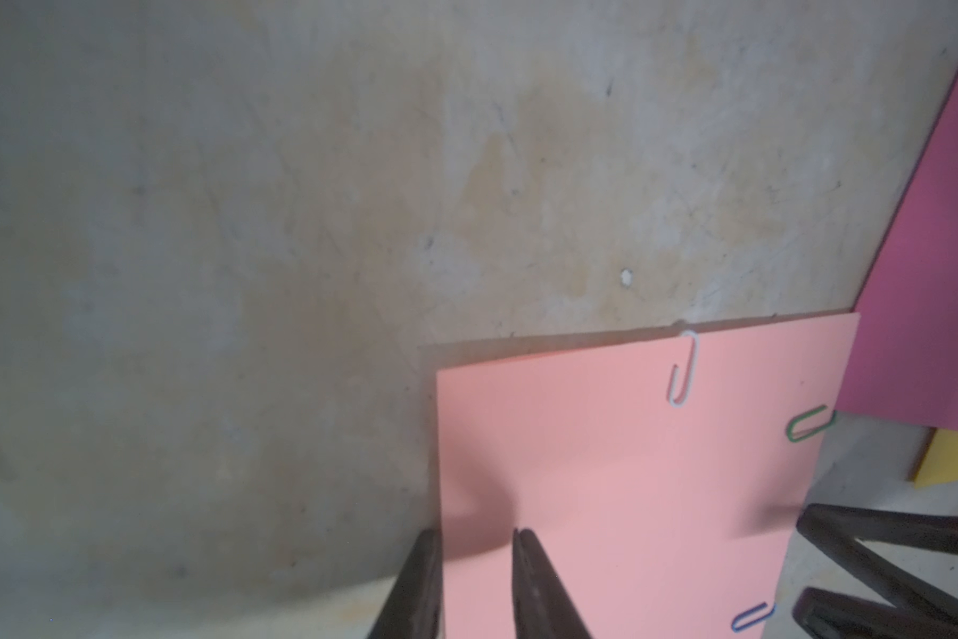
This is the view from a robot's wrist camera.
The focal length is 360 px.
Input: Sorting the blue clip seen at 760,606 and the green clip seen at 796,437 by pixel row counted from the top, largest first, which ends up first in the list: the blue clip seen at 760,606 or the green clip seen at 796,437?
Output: the blue clip
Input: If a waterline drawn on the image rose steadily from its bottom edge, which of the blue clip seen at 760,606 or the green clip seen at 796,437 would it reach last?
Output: the green clip
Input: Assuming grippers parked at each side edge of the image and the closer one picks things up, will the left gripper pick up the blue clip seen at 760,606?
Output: no
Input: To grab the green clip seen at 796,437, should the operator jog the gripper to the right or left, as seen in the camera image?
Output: right
